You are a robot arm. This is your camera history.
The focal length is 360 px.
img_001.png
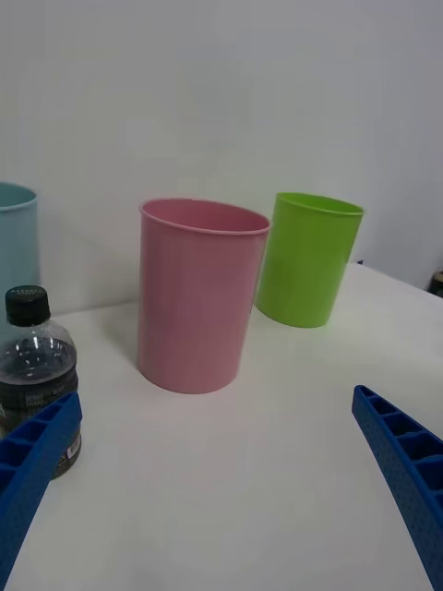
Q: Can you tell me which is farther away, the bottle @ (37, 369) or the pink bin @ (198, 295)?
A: Looks like the pink bin.
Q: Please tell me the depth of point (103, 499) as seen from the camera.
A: It's 32.2 cm away.
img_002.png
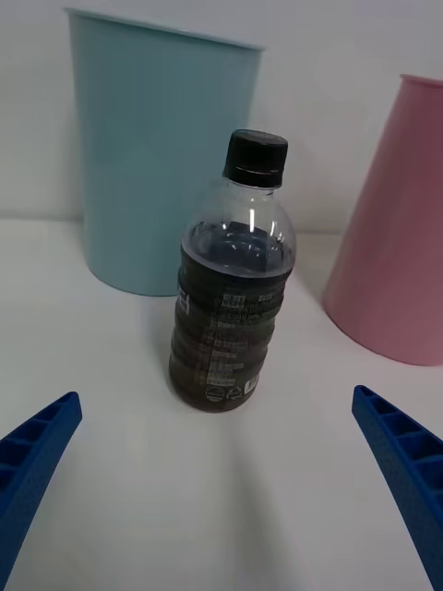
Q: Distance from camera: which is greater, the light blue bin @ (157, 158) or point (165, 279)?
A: That would be point (165, 279).
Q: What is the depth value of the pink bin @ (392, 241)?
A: That's 29.7 cm.
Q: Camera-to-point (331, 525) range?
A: It's roughly 20.0 cm from the lens.
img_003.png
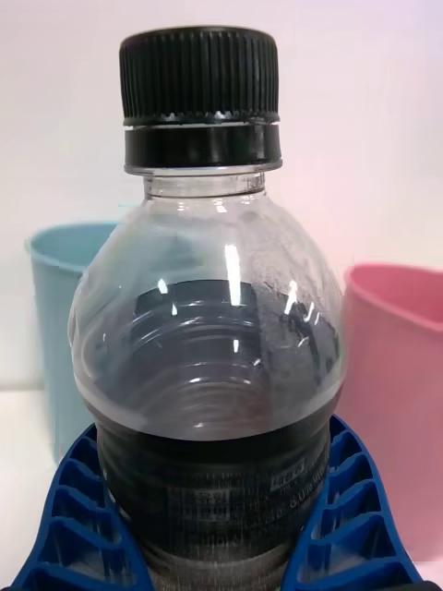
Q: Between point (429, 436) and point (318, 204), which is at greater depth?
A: Farther: point (318, 204)
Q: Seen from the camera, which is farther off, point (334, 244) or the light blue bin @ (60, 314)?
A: Point (334, 244) is deeper.
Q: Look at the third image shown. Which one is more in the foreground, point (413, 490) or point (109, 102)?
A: Point (413, 490).
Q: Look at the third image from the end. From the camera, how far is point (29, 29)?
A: Around 42.8 cm.
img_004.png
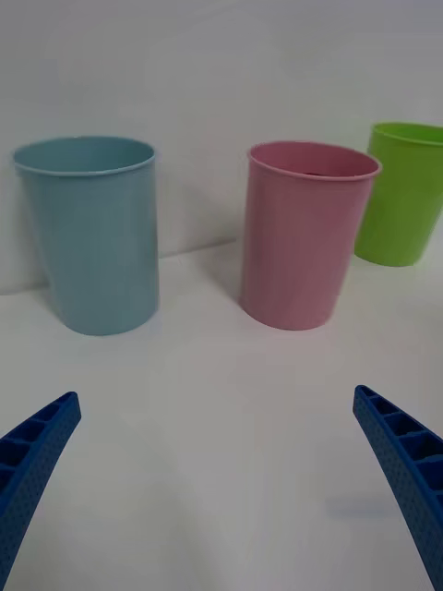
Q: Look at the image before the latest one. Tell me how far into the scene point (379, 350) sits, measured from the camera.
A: 25.5 cm, roughly.
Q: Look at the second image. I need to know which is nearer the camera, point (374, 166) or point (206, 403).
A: Point (206, 403), I think.
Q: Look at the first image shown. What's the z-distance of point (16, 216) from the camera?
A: 36.2 cm.
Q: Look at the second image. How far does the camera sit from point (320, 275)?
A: The camera is 45.8 cm from point (320, 275).
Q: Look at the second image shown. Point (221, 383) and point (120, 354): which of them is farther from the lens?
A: Point (120, 354) lies farther out.
